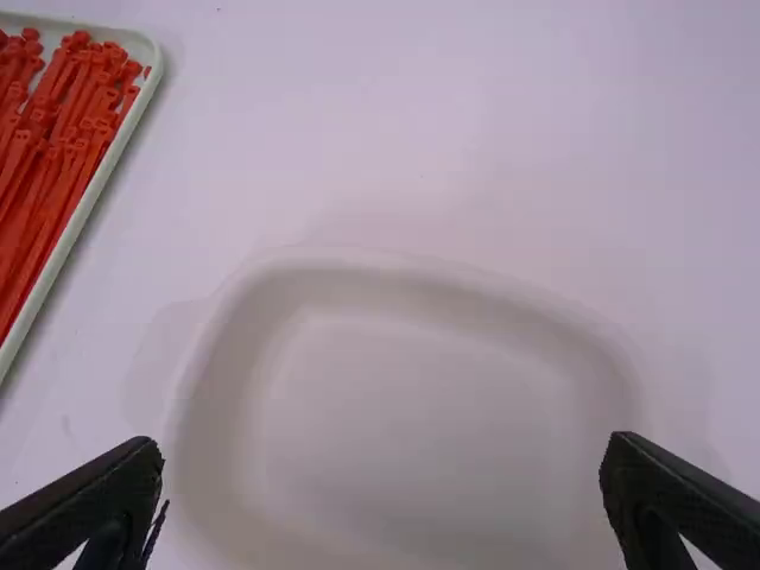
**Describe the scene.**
A pale surface is seen from above, with a blurry, empty white dish between two dark gripper fingers. At the upper left, a pale tray partly in view holds a bundle of red plastic strips that look like cable ties.

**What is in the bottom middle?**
An empty, blurry white dish.

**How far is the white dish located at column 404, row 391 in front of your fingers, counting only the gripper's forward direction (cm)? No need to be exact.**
11

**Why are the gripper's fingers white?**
They aren't white; they're black.

